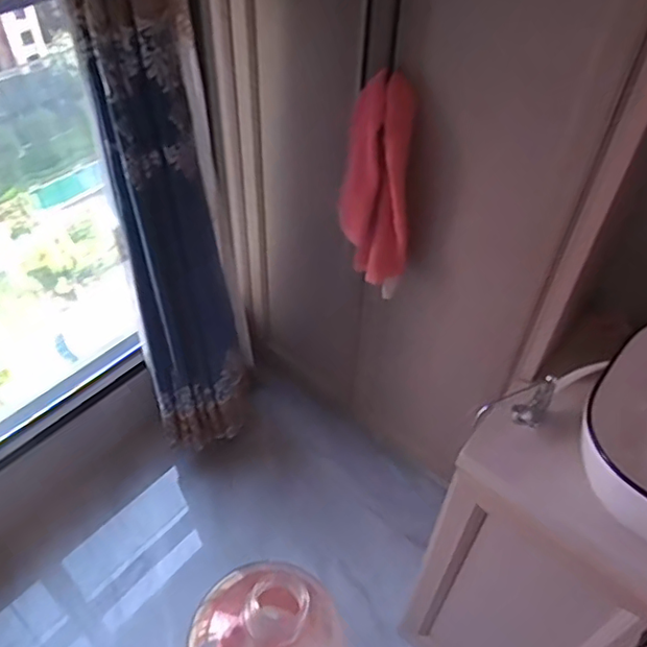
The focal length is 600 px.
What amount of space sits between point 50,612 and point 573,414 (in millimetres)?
1223

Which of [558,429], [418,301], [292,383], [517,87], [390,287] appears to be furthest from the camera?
[292,383]

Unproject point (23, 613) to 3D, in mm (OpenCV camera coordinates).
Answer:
(-671, 648, 1337)

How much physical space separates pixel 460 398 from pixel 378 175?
56.2cm

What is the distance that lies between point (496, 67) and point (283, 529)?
1.165 meters

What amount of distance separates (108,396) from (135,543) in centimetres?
37.8

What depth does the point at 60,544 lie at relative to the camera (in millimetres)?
1483

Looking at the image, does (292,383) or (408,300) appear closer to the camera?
(408,300)

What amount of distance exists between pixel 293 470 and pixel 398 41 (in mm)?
1098

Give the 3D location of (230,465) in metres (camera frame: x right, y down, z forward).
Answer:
(-0.254, 0.387, 1.625)

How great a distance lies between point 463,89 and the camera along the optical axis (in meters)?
0.989

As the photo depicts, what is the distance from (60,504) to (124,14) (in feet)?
3.924

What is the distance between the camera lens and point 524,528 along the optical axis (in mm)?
791

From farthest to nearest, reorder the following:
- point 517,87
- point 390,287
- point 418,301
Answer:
point 418,301 > point 390,287 > point 517,87

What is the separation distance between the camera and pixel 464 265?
116.8 centimetres

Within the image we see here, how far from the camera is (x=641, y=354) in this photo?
2.745ft

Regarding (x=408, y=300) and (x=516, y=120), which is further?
(x=408, y=300)

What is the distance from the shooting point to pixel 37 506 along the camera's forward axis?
1508 millimetres

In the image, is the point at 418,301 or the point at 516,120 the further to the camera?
the point at 418,301

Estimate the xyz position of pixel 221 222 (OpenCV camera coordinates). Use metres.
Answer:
(-0.253, -0.251, 1.489)

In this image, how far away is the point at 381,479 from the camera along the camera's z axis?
161.4cm

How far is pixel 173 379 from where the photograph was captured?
140.0 centimetres

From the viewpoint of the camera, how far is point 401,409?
4.865 ft
